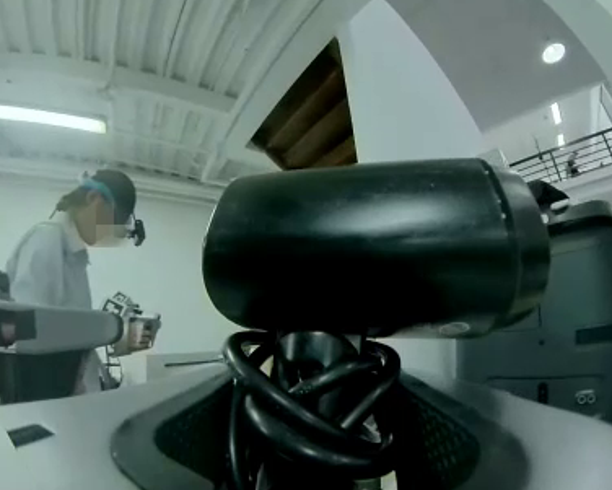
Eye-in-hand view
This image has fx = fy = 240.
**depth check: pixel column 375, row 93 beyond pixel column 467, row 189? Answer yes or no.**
yes

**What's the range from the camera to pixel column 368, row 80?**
approx. 3.4 feet

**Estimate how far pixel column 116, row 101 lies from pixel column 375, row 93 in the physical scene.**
approx. 6.4 feet

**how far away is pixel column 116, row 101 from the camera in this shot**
approx. 5.0 feet

